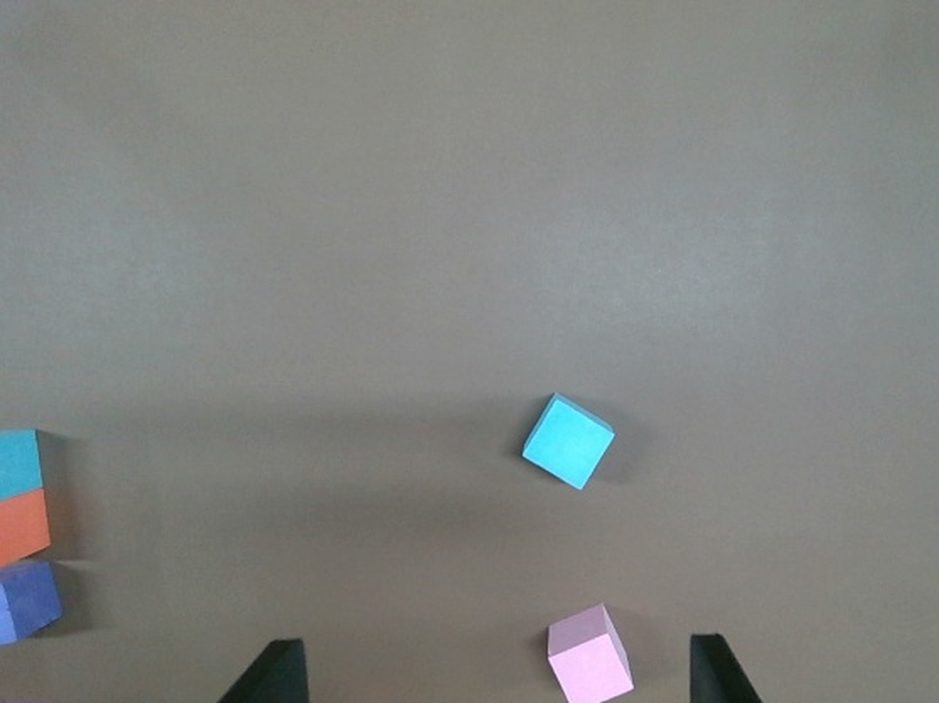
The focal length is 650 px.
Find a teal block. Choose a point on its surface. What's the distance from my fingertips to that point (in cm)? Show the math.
Where the fingertips would meet: at (500, 644), depth ≈ 16.4 cm
Teal block: at (21, 459), depth ≈ 60.8 cm
Forward = object depth - fingertip depth = 60.8 - 16.4 = 44.4 cm
Right of the fingertips ≈ -48.1 cm
Down from the fingertips ≈ -1.1 cm
Total distance = √(forward² + right² + down²) = √(44.4² + (-48.1)² + (-1.1)²) = 65.5 cm
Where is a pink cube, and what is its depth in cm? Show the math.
Position in the image: (585, 653)
Edge pixels: (571, 618), (605, 700)
Size in the image = √((605 - 571)² + (700 - 618)²) = 89 px
Actual size ≈ 8.0 cm
Depth = focal length × actual size / size in the image = 650 × 8.0 / 89 = 58.4 cm
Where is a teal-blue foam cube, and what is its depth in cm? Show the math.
Position in the image: (567, 442)
Edge pixels: (549, 473), (586, 412)
Size in the image = √((586 - 549)² + (473 - 412)²) = 71 px
Actual size ≈ 6.2 cm
Depth = focal length × actual size / size in the image = 650 × 6.2 / 71 = 56.8 cm
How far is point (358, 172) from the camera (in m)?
0.60
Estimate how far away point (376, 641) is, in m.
0.65
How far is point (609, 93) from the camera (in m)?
0.59
